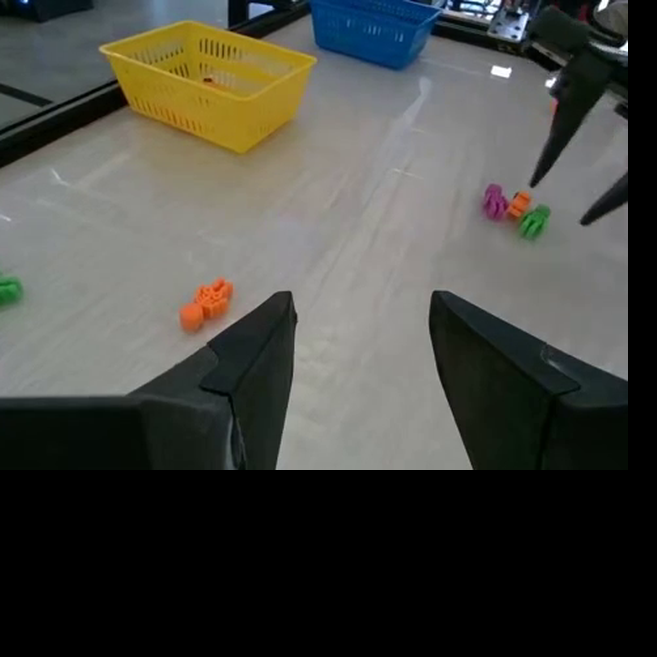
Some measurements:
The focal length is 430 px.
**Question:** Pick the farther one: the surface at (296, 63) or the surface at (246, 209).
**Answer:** That would be the surface at (296, 63).

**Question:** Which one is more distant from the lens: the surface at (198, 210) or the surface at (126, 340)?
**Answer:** The surface at (198, 210) lies farther out.

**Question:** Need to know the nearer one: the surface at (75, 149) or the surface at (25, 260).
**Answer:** That would be the surface at (25, 260).

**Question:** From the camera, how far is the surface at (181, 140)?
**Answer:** Its depth is about 37.5 cm.

